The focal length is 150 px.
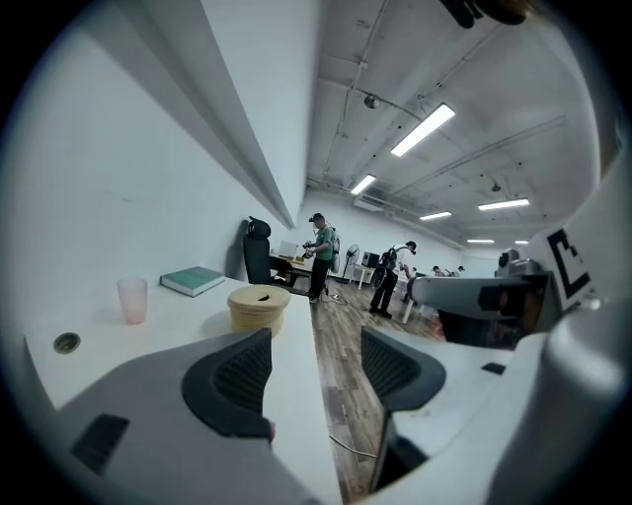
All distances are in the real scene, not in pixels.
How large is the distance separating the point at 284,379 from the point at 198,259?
0.730 meters

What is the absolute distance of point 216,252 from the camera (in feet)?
2.726

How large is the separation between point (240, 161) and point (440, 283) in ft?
3.650

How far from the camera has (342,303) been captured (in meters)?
3.125

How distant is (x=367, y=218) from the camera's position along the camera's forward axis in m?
5.305

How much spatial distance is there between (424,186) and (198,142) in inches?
198.26

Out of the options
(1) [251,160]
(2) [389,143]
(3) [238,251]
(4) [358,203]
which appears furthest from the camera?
(4) [358,203]

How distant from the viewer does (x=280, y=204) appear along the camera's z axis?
201.4cm

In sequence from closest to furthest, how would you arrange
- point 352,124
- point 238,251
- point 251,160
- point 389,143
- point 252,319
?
point 252,319, point 251,160, point 238,251, point 352,124, point 389,143

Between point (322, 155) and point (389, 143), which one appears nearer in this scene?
point (389, 143)

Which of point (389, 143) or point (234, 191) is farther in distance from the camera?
point (389, 143)

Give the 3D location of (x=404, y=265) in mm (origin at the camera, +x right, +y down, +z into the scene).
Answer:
(1634, 220, 2602)

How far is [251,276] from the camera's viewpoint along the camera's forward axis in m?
1.058

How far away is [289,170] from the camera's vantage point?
5.418 ft

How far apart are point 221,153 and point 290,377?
95.8 centimetres

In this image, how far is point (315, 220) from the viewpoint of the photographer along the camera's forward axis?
2691mm

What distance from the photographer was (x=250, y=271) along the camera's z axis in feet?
3.441

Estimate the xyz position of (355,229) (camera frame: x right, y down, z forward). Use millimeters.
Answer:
(1332, -917, 5309)

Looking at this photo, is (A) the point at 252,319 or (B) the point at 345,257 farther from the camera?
(B) the point at 345,257

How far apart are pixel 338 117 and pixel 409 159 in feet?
6.215

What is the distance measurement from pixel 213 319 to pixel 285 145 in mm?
1408

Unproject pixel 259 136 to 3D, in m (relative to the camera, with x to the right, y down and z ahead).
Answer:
(-0.306, -0.610, 0.619)

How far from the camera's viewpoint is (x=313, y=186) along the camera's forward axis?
517.7 centimetres
